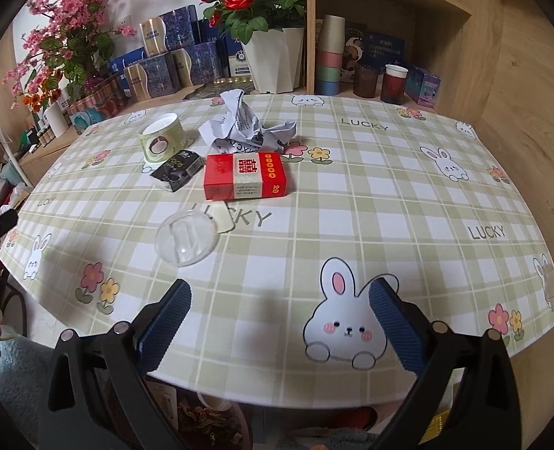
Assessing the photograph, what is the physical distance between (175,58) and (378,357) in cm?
93.6

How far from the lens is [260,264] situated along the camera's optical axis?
7.89 inches

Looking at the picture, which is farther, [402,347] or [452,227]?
[452,227]

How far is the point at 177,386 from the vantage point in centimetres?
13.3

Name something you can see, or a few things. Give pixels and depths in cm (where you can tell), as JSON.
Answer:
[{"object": "red box", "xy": [246, 176], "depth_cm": 23.2}, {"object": "clear plastic lid", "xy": [187, 238]}, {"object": "black packet", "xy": [177, 169], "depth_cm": 26.9}, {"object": "table", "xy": [389, 205], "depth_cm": 23.7}]

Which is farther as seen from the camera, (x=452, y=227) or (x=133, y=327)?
(x=452, y=227)

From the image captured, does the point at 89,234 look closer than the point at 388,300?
No

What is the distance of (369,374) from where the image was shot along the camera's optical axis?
0.133 meters

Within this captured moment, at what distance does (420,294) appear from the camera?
0.169 meters

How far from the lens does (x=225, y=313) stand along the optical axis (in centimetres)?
17.3

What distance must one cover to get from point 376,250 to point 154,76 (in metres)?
0.867

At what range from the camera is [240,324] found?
167mm

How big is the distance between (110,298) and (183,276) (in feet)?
0.304

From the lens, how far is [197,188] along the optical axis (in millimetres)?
268

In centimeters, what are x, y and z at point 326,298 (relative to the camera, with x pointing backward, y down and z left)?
(-17.7, 6.2, -4.2)

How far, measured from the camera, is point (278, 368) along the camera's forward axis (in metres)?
0.144

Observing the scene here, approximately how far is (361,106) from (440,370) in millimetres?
503

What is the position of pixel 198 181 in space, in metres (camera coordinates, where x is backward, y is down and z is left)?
(-0.274, -0.055, 0.102)
